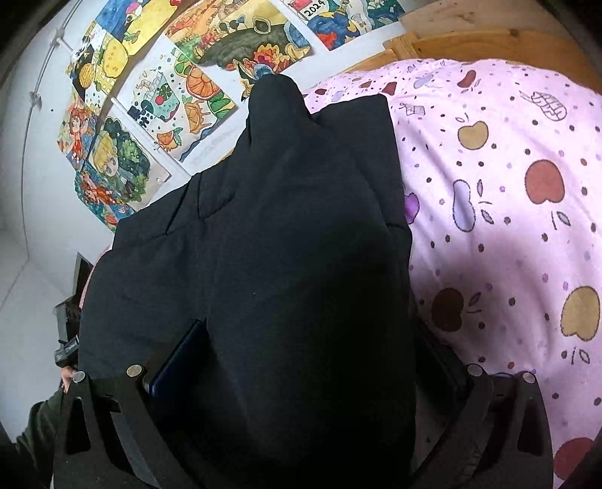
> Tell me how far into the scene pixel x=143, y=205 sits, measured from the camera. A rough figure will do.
72 centimeters
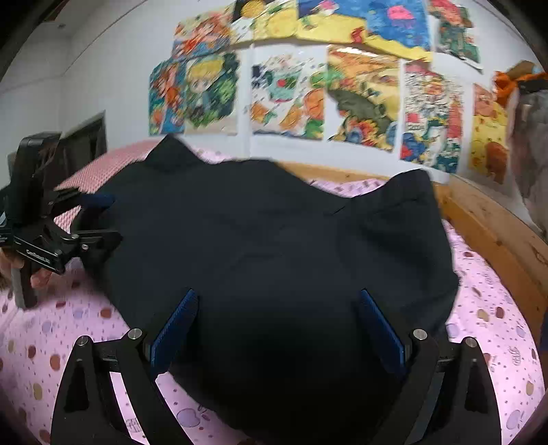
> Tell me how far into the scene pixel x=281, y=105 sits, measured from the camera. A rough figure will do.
65 centimeters
